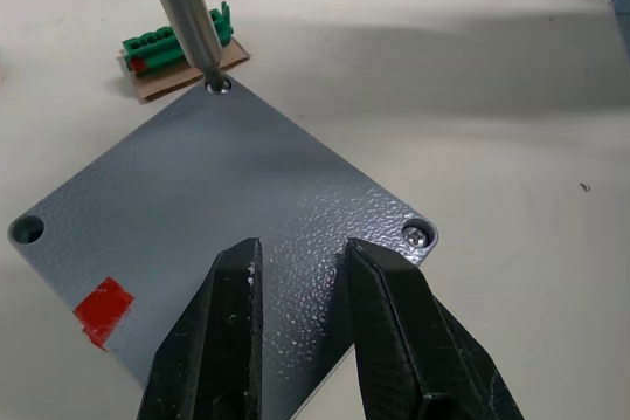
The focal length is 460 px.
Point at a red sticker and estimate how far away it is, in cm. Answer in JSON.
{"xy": [104, 308], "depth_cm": 9.9}
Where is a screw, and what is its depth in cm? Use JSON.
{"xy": [219, 83], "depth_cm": 12.6}
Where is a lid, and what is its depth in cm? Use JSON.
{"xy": [226, 225], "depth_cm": 10.8}
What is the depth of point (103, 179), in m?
0.12
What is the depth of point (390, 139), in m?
0.20
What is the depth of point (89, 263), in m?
0.10
